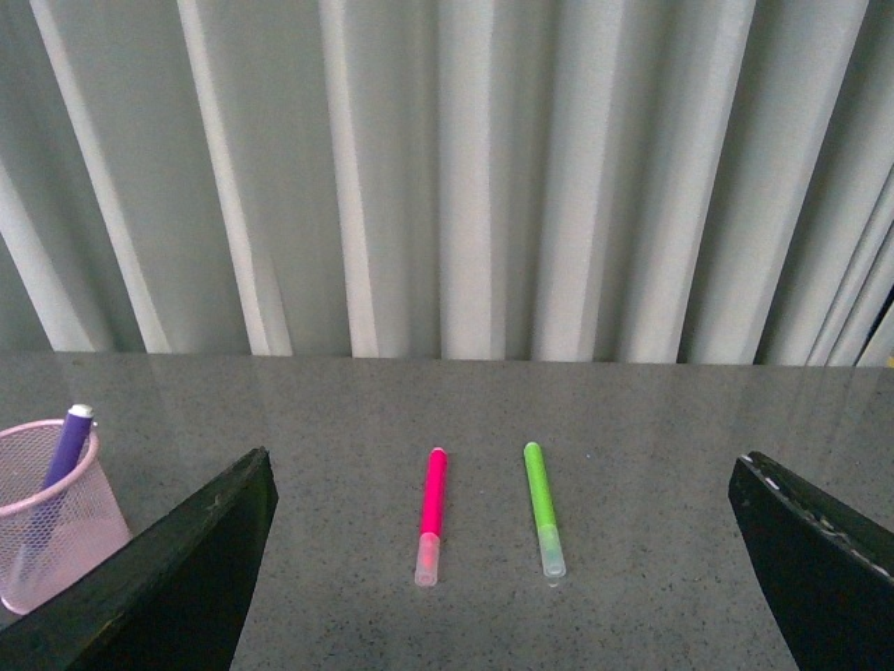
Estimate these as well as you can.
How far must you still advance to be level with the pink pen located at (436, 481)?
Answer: 10.4 inches.
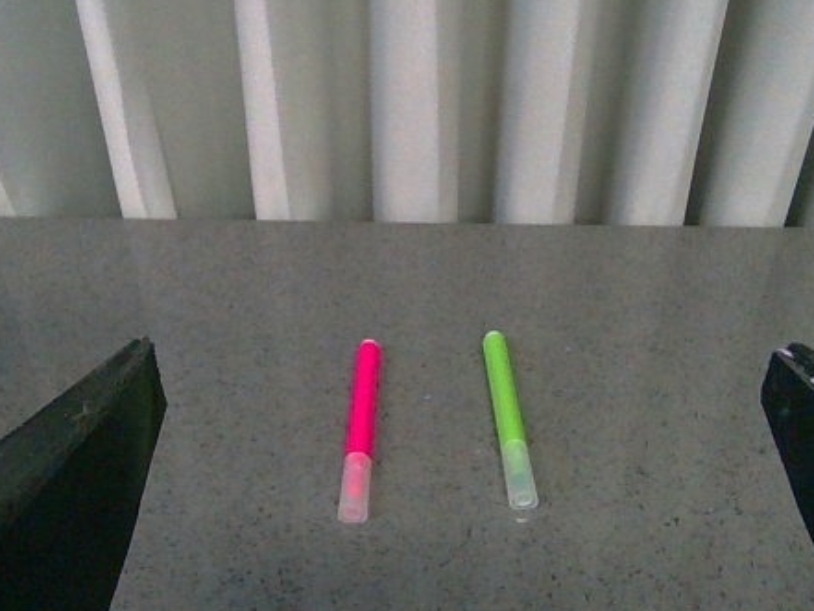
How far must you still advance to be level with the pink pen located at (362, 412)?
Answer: 9.4 inches.
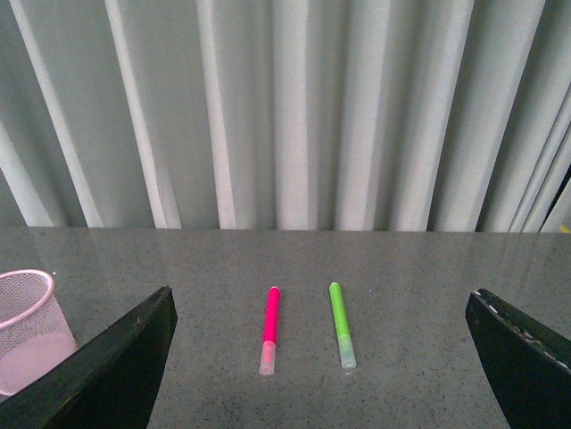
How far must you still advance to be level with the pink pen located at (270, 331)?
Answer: 8.8 inches.
